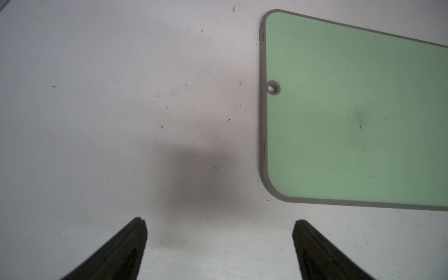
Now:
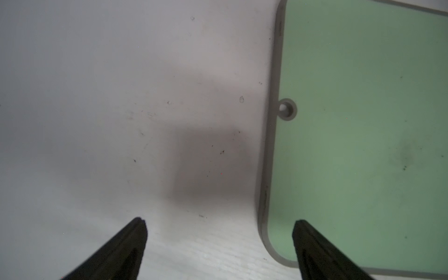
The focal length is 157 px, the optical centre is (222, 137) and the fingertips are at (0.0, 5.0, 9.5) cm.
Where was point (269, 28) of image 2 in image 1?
[256, 37]
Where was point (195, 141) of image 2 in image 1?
[207, 112]
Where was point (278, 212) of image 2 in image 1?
[275, 159]
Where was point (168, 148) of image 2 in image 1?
[187, 117]
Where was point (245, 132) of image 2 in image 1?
[244, 106]
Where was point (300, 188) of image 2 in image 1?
[289, 142]
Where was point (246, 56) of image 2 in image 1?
[241, 55]
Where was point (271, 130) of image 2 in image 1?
[264, 104]
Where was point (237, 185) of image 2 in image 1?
[241, 143]
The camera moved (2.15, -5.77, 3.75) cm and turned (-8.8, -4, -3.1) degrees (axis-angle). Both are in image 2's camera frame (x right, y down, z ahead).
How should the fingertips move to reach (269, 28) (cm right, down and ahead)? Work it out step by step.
Same point in image 1: (256, 37)
Lens distortion: small, but non-square pixels can throw off triangulation
Estimated depth ~ 14.9 cm
Right of the camera ~ 4.5 cm
Down from the camera ~ -9.7 cm
Offset = (right, down, depth) - fingertips = (4.5, -9.7, 14.9) - (0.0, 5.0, 9.5) = (4.5, -14.7, 5.4) cm
Would the fingertips close on that exact spot? no
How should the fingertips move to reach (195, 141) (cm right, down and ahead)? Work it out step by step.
Same point in image 1: (207, 112)
Lens distortion: small
Corrected for the turn = (207, 112) rotated by (8.8, 4, 3.1) degrees = (220, 86)
Parallax in y = 86 - 141 = -55 px
Pixels from centre = 86 - 137 = -51 px
Depth = (focal length * move down - pixels from centre * move ahead) / parallax = (157 * (-5.77) - (-51) * 3.75) / (-55) = (-905.89 - (-191.25)) / (-55) = -714.64 / (-55) = 13.0 cm
Right of the camera = (x - centre x) * depth / focal length = (195 - 222) * 13.0 / 157 = -2.2 cm
Down from the camera = (y - centre y) * depth / focal length = (141 - 137) * 13.0 / 157 = 0.3 cm
Offset = (right, down, depth) - fingertips = (-2.2, 0.3, 13.0) - (0.0, 5.0, 9.5) = (-2.2, -4.7, 3.5) cm
Would the fingertips close on that exact spot? no
